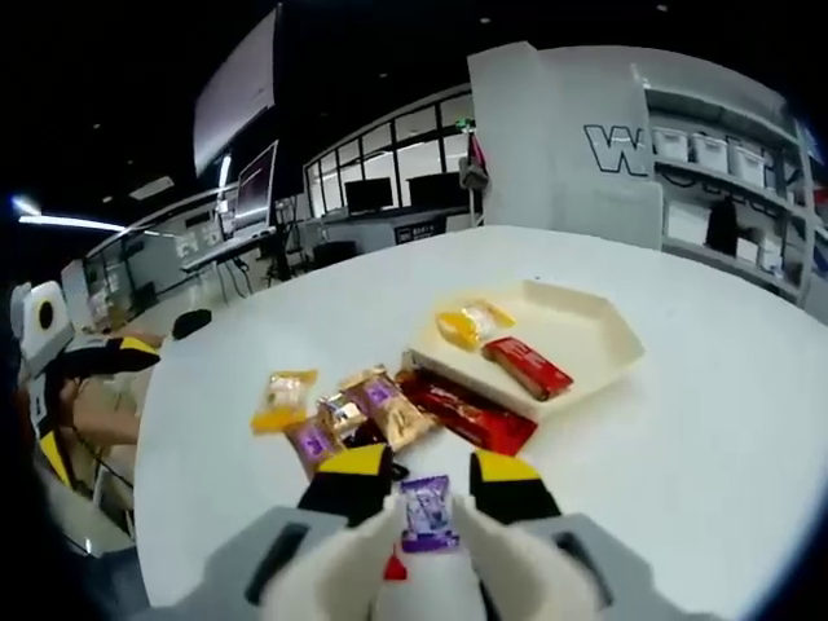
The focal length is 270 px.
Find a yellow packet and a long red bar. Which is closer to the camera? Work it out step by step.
Yellow packet: at (282, 395), depth ≈ 19.3 cm
Long red bar: at (459, 412), depth ≈ 16.9 cm
Comparison: 16.9 < 19.3
Answer: long red bar
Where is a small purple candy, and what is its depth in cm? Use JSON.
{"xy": [424, 509], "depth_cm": 11.7}
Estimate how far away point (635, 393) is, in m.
0.172
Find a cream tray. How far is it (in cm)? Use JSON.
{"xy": [597, 339], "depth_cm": 23.5}
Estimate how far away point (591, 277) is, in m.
0.421
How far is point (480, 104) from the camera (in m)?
1.984
